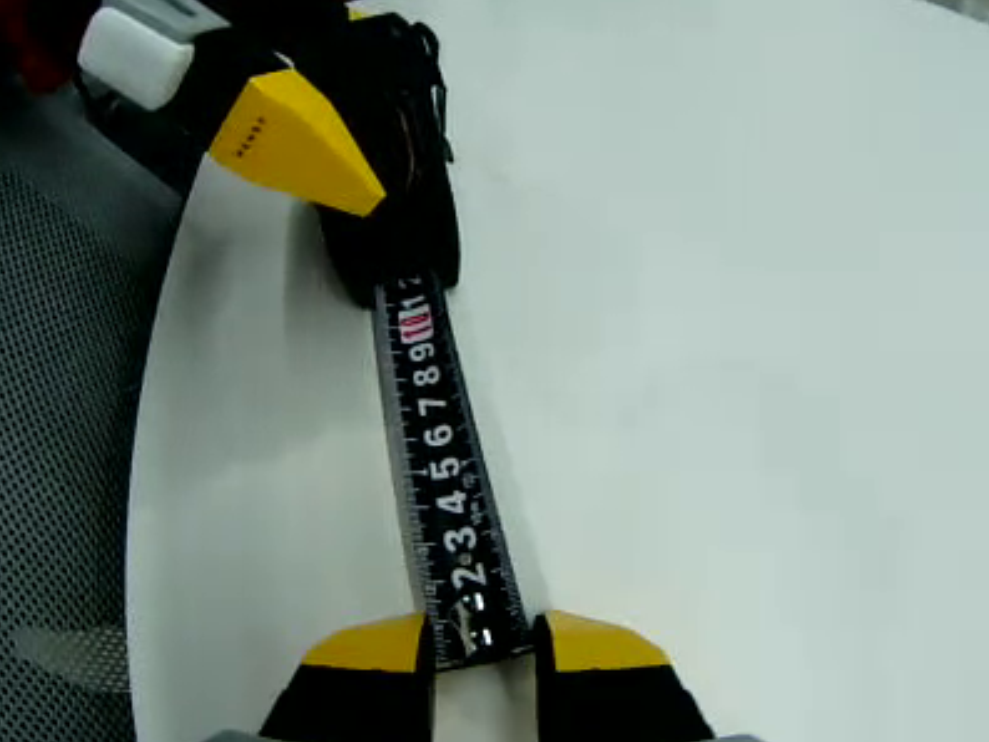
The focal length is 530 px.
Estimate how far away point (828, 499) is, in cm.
13.2
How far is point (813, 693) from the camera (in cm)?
10.4
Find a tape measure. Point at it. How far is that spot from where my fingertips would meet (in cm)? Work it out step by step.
Where the fingertips would meet: at (505, 611), depth ≈ 12.5 cm
Tape measure: at (462, 573), depth ≈ 12.0 cm
Ahead = object depth - fingertip depth = 12.0 - 12.5 = -0.5 cm
Right of the fingertips ≈ -1.1 cm
Down from the fingertips ≈ -1.3 cm
Straight-line distance = √(ahead² + right² + down²) = √((-0.5)² + (-1.1)² + (-1.3)²) = 1.8 cm
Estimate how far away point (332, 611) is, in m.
0.133
